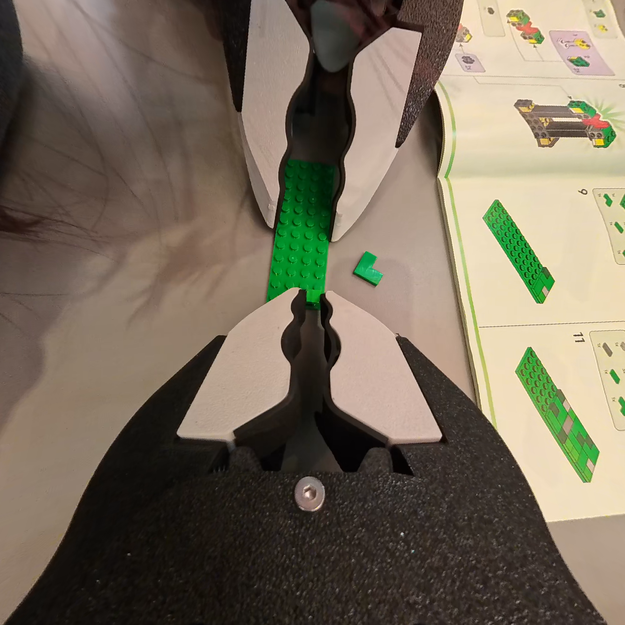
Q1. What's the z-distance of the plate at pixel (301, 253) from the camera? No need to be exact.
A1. 0.16 metres.

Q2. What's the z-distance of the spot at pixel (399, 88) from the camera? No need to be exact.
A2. 0.12 metres.

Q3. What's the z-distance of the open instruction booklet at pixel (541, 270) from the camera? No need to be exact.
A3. 0.16 metres.

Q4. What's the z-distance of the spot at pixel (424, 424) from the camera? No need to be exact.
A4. 0.07 metres.

